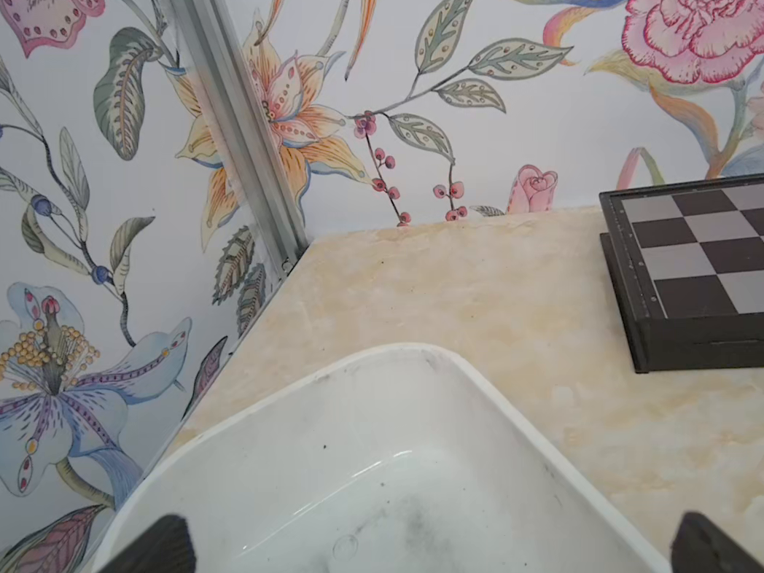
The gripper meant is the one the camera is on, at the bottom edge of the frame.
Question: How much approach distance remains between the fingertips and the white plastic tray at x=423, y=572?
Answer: 7.5 cm

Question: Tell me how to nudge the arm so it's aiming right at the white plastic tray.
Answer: 0.6 cm to the left / 12.3 cm down

